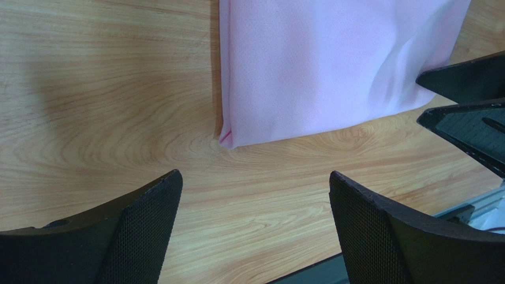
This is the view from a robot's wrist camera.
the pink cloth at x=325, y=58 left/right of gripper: right
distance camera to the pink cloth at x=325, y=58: 17.8 centimeters
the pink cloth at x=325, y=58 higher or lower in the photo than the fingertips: higher
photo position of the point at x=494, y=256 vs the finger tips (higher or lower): lower
